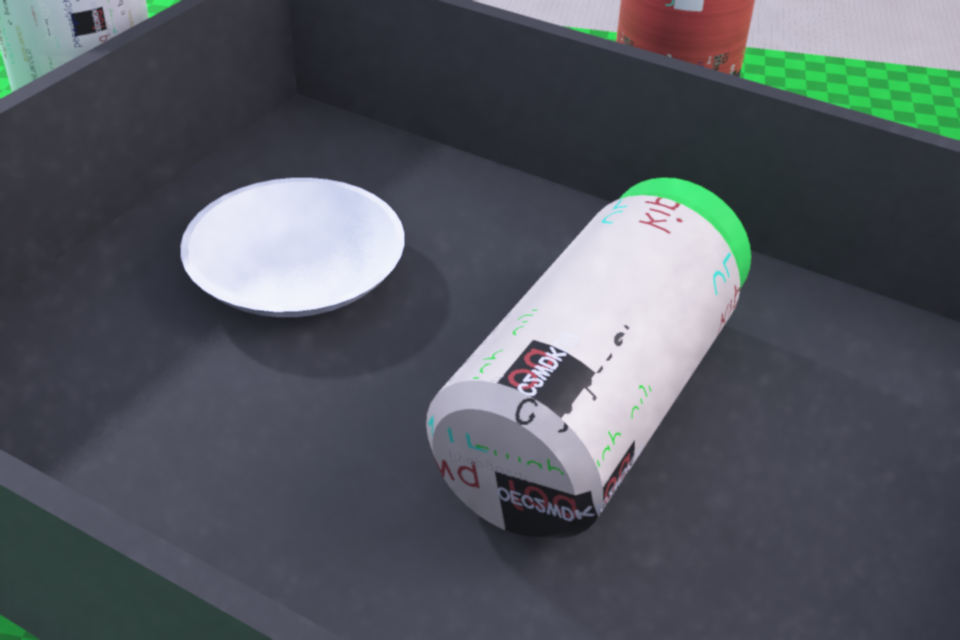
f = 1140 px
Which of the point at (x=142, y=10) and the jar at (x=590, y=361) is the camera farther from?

The point at (x=142, y=10).

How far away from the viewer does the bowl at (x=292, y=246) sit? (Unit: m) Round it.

0.47 m.

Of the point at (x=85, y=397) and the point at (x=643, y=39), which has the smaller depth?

The point at (x=85, y=397).

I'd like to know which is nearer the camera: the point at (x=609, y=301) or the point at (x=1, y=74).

The point at (x=609, y=301).

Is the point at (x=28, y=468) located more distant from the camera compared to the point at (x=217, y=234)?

No.

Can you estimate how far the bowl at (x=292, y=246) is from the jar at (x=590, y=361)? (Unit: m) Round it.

0.18 m.

